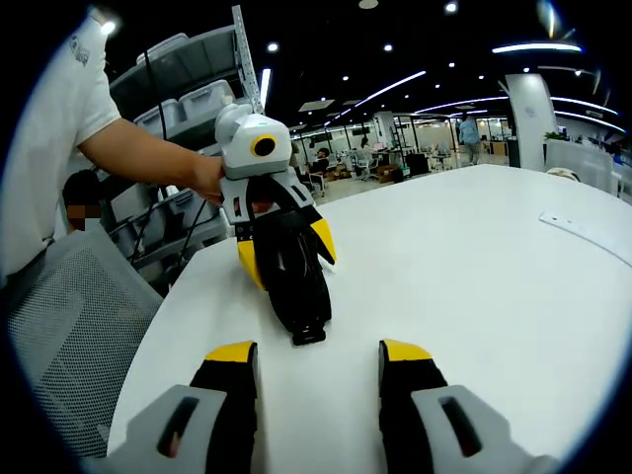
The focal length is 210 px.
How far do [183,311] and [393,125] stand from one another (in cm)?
624.3

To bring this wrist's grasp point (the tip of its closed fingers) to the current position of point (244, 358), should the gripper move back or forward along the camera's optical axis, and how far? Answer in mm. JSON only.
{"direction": "back", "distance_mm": 40}

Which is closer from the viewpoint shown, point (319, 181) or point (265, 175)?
point (265, 175)

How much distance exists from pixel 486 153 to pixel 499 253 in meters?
6.329

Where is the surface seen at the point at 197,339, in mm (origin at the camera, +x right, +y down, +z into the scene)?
(-122, 94, 167)

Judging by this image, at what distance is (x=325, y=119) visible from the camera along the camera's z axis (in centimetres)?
518.5

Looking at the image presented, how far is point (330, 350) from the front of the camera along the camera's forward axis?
13.2cm

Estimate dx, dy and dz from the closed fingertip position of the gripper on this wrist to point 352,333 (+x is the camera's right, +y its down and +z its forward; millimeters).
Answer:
(20, 3, 16)

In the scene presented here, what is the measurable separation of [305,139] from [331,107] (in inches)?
48.18

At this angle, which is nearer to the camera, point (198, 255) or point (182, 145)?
point (198, 255)

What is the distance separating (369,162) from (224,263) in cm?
526.2

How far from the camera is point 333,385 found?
0.105m

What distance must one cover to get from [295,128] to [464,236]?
6.031m

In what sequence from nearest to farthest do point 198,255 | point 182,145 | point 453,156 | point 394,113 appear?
point 198,255 < point 182,145 < point 453,156 < point 394,113

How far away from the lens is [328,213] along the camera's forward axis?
0.449 meters

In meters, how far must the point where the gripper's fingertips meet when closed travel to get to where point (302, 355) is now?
0.024

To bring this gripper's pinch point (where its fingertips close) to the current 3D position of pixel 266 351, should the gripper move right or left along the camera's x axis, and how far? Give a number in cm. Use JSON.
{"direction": "left", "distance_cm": 4.5}

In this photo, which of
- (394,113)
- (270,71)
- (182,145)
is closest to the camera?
(182,145)

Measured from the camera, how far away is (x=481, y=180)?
440mm

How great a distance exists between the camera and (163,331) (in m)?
0.185

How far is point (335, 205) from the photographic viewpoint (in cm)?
49.7

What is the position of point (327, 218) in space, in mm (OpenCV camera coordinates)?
(16, -52, 421)

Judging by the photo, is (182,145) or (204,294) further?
(182,145)

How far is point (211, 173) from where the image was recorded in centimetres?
23.5

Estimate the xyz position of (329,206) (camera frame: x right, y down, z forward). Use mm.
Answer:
(24, -92, 504)

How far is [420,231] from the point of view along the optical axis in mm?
260

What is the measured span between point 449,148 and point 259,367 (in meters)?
6.377
